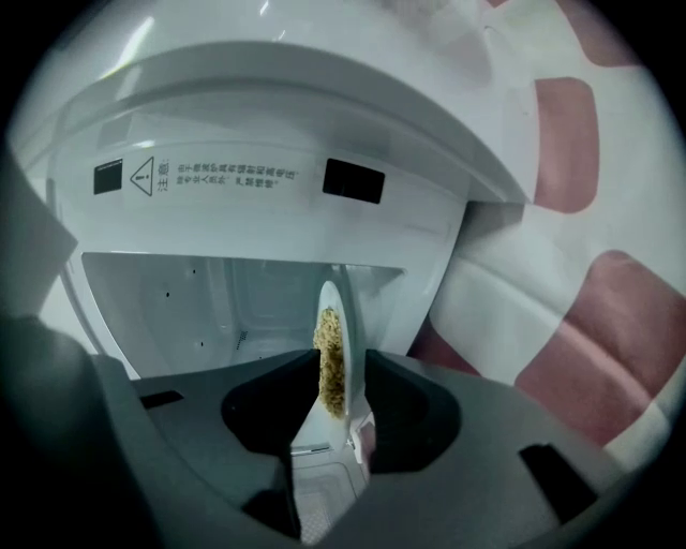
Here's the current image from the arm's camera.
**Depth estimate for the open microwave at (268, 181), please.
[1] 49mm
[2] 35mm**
1

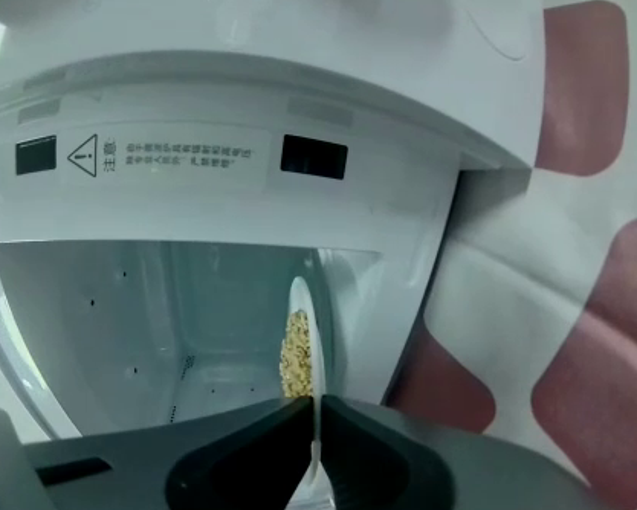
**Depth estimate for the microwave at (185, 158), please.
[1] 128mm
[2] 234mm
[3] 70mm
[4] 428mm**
3

